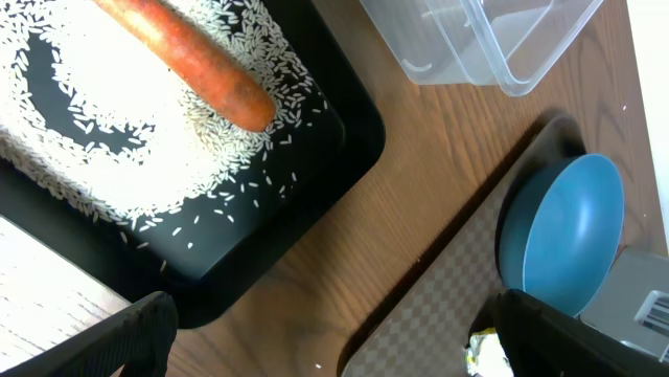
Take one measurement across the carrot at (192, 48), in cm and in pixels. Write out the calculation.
Physical size: about 2.7 cm
Edges: (174, 70), (205, 35)
Size in the image = sqrt((205 - 174)^2 + (70 - 35)^2) = 47 px
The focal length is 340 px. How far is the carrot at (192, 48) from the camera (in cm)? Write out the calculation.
Depth = focal length * physical size / size in the image = 340 * 2.7 / 47 = 19.5 cm
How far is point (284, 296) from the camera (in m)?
0.272
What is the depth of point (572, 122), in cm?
40.0
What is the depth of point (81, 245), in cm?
17.9
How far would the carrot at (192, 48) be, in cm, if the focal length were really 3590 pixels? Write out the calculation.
Depth = focal length * physical size / size in the image = 3590 * 2.7 / 47 = 206.2 cm
